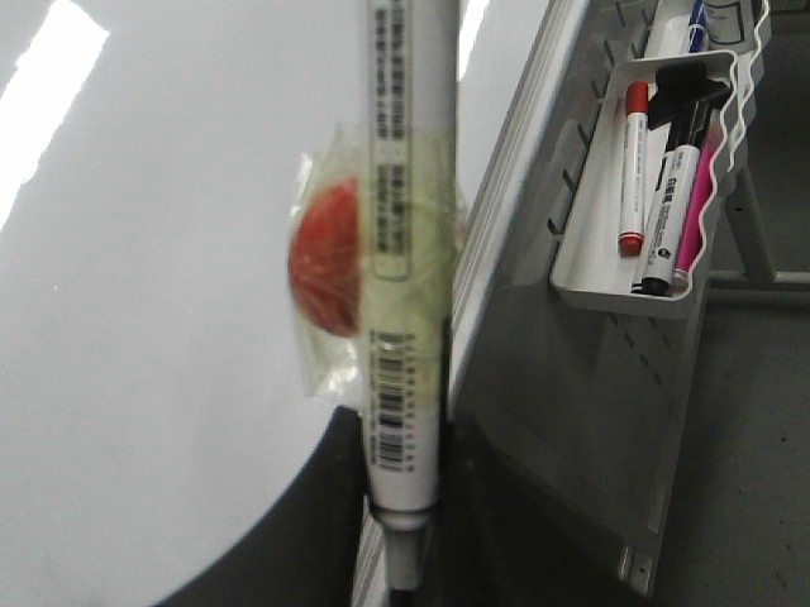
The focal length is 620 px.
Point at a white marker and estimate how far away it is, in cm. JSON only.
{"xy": [409, 180], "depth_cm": 7.8}
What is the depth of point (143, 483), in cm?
20.5
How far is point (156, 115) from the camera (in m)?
0.243
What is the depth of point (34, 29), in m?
0.243
